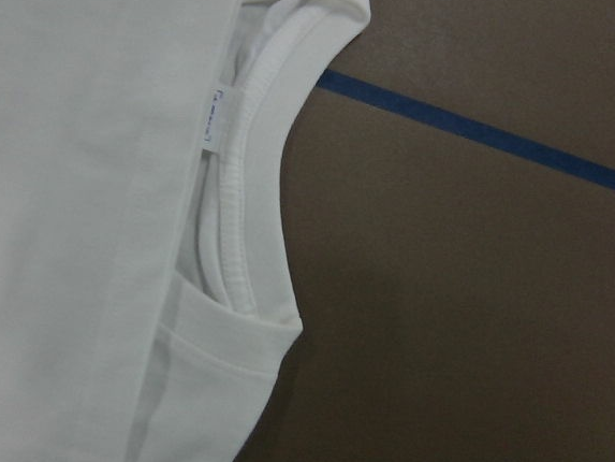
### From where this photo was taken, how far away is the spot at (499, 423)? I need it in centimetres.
around 22.7 cm

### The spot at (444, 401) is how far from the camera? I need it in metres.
around 0.223 m

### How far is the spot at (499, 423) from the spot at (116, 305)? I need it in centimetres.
around 17.5 cm

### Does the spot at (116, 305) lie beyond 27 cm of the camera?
no

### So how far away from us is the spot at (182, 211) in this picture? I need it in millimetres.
around 205 mm

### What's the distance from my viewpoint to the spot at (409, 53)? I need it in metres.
around 0.240 m

